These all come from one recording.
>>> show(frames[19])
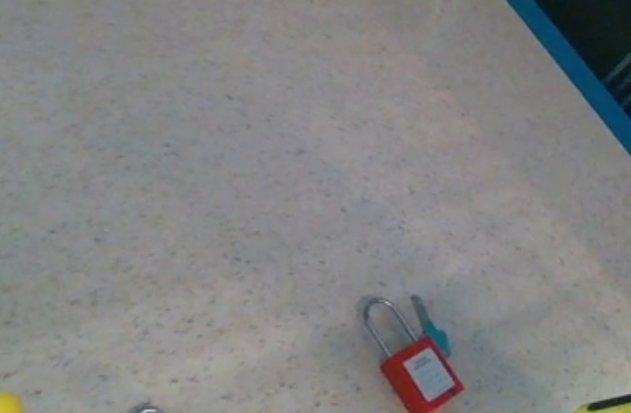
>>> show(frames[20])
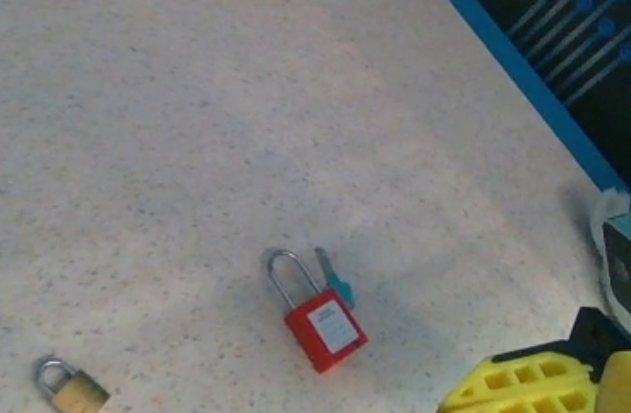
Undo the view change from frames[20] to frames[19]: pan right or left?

right

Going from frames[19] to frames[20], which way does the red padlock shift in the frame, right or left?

left

